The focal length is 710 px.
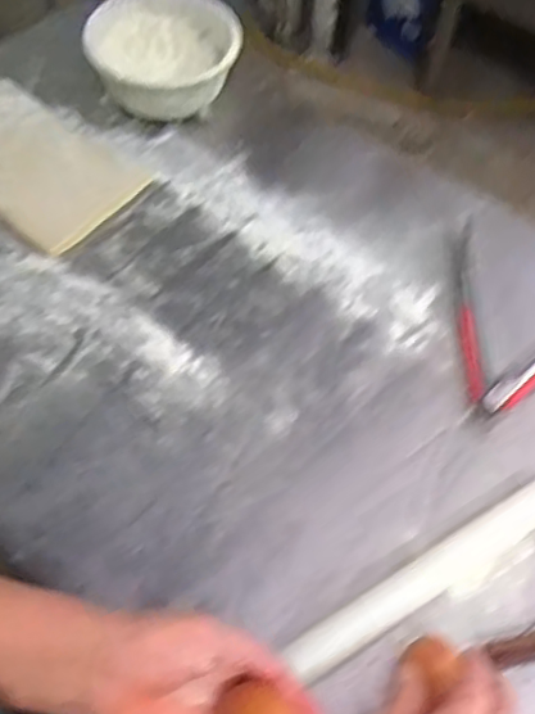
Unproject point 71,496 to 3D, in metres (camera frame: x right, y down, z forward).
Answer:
(-0.159, 0.114, 0.566)

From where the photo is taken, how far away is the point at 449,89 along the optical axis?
2019 mm

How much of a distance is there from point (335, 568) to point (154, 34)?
65.2 centimetres

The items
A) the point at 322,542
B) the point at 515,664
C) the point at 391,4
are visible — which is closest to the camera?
the point at 515,664

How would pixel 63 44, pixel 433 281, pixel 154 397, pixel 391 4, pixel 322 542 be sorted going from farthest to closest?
pixel 391 4, pixel 63 44, pixel 433 281, pixel 154 397, pixel 322 542

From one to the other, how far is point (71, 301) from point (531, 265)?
1.466ft

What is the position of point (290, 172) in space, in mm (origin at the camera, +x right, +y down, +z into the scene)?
(24, -196, 799)

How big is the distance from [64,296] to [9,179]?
15.1 cm

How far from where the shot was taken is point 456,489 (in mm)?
592

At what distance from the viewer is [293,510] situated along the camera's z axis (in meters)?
0.58

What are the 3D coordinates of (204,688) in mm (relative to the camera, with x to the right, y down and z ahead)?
(-37, 194, 398)

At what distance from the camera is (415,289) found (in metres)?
0.72

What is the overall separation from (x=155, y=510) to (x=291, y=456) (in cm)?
12.6

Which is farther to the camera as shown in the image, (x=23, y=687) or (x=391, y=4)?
(x=391, y=4)

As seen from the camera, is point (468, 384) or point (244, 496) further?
point (468, 384)

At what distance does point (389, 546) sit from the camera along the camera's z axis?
56.0 cm

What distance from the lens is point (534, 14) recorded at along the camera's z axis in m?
1.86

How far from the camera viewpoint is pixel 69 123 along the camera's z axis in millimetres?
811

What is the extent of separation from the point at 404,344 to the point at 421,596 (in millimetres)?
246

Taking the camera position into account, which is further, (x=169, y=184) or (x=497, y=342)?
(x=169, y=184)

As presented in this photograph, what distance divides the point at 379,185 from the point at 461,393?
0.864 feet

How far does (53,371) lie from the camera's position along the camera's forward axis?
2.105 ft

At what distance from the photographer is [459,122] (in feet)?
6.59
